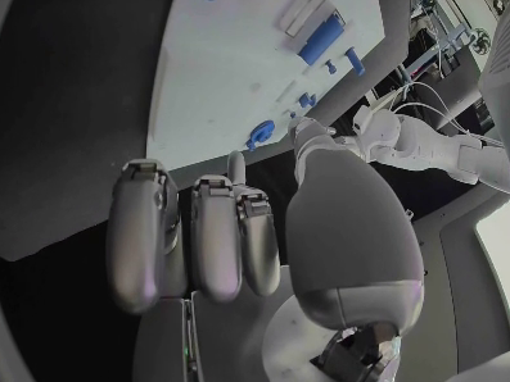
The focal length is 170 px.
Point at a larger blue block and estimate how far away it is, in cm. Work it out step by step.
Location: (320, 40)
Endpoints: (303, 58), (341, 19)
Apparent size = √((341 − 303)² + (58 − 19)²) = 54 px
True size ≈ 6.1 cm
Depth = focal length × true size ÷ apparent size = 170 × 6.1 ÷ 54 = 19.2 cm
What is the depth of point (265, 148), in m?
0.532
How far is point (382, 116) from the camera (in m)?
0.368
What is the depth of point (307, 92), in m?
0.345
